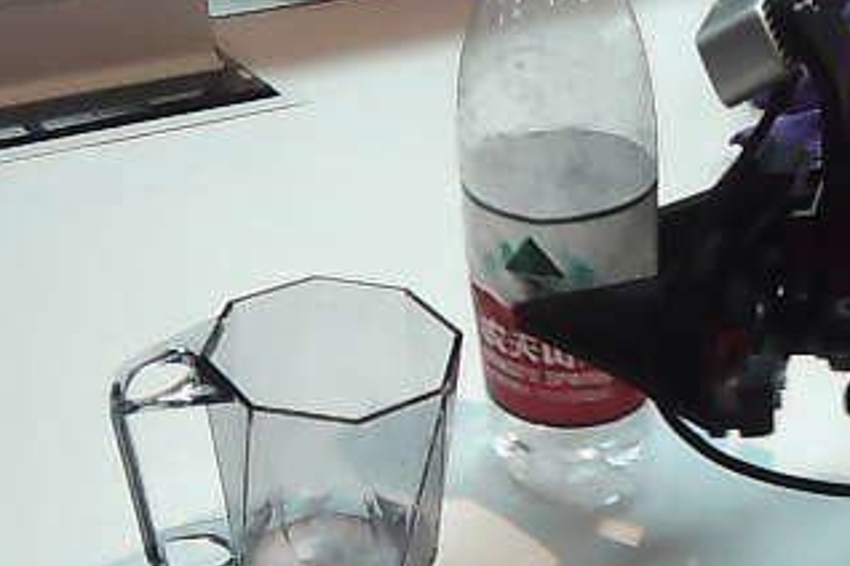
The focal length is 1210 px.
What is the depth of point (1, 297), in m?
0.566
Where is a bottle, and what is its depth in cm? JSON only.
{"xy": [557, 201], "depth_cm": 37.9}
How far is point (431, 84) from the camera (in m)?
0.799
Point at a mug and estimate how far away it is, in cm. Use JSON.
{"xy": [324, 444], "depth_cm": 34.8}
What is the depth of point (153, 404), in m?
0.359
